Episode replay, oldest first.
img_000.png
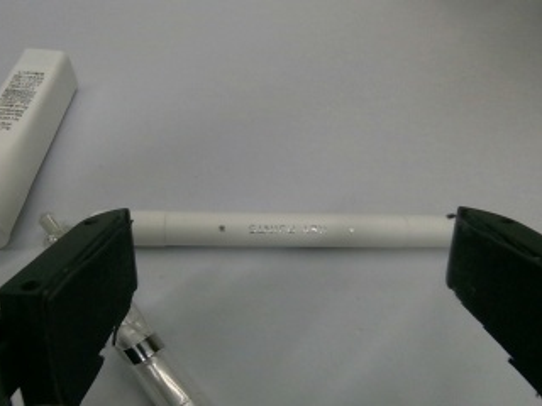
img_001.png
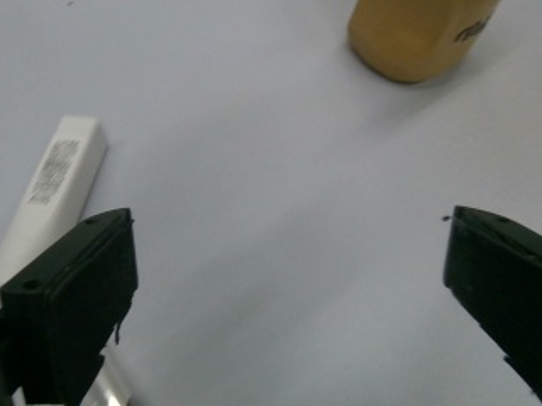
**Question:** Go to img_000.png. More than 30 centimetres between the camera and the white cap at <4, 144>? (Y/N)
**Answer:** N

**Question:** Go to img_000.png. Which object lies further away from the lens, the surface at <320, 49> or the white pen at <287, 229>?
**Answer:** the surface at <320, 49>

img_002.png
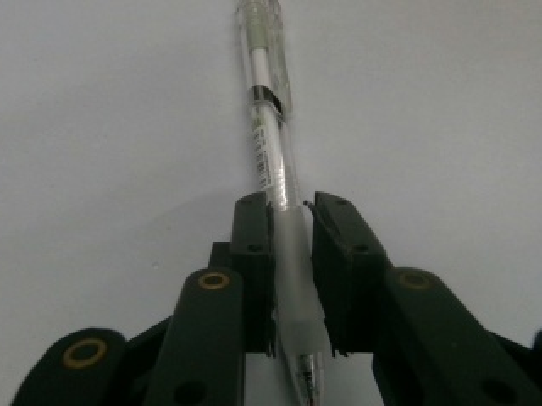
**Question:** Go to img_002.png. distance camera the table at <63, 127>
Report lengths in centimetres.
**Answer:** about 12.0 centimetres

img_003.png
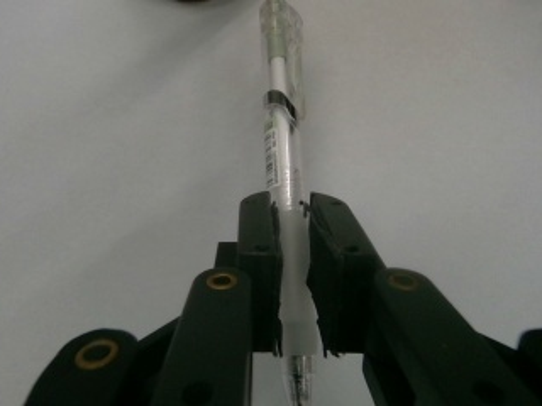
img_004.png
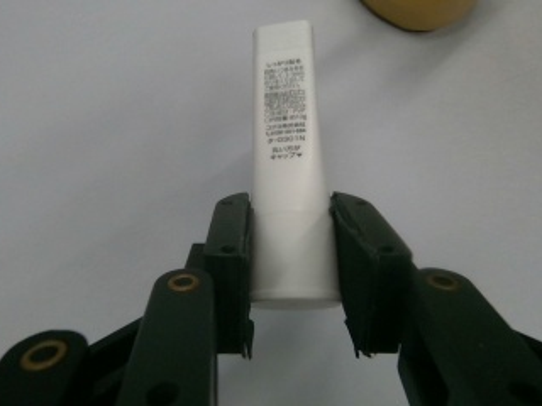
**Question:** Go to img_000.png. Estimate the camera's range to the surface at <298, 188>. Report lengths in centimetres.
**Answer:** about 15.9 centimetres

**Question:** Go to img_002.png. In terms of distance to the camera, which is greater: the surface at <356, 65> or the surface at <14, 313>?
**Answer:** the surface at <356, 65>

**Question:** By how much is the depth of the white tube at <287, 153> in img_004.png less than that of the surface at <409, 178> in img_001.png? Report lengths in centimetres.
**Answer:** 10.9 centimetres

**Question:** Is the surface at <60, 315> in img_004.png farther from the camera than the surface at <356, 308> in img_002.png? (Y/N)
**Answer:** Y

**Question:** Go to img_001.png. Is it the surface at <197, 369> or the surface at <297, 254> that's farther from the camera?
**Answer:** the surface at <297, 254>

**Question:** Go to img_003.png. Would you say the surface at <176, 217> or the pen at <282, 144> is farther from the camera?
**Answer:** the surface at <176, 217>

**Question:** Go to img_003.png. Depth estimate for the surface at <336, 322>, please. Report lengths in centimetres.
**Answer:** about 7.7 centimetres

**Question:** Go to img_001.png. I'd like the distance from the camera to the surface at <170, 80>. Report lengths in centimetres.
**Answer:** about 22.1 centimetres

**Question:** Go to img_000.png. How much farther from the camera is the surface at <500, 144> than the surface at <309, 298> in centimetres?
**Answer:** about 5.8 centimetres

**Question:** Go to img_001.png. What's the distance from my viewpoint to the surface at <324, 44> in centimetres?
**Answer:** about 24.6 centimetres

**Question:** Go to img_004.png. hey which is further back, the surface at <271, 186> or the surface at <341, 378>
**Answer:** the surface at <341, 378>

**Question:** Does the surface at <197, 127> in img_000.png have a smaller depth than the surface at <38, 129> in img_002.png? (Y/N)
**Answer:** N

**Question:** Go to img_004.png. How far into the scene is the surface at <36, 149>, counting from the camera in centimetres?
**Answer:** about 15.7 centimetres

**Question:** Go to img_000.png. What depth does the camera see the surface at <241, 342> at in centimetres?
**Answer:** about 12.1 centimetres

